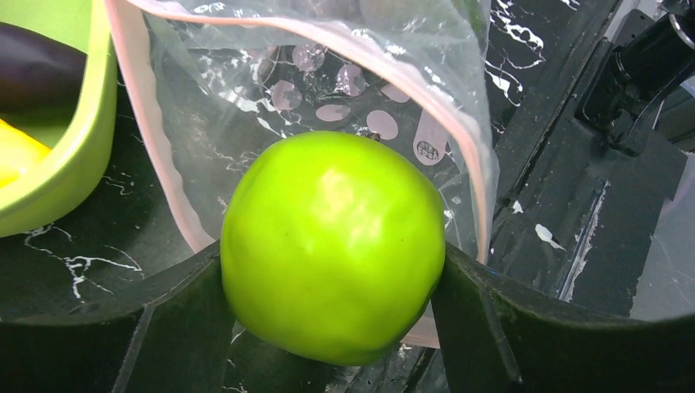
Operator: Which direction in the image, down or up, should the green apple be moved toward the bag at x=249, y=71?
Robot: up
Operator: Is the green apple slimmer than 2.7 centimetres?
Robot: no
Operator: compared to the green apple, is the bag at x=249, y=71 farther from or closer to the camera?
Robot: farther
